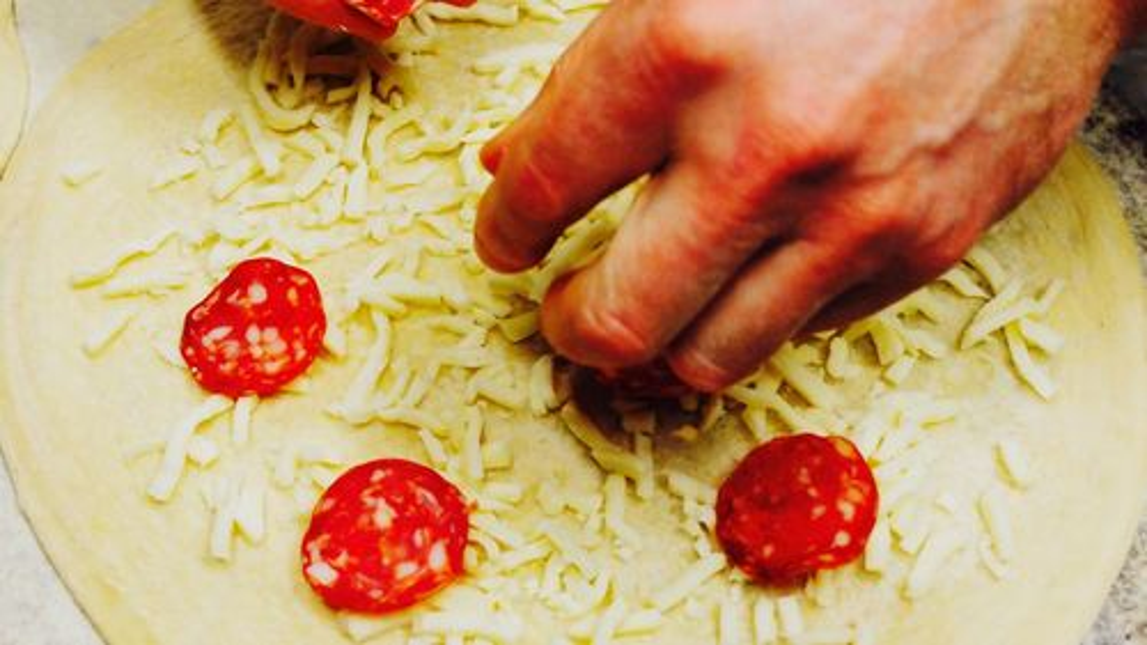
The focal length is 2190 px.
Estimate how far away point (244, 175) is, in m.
0.581
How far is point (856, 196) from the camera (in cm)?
43.7
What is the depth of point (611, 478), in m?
0.538
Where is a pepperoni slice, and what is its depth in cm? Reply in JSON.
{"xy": [386, 538], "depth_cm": 51.5}
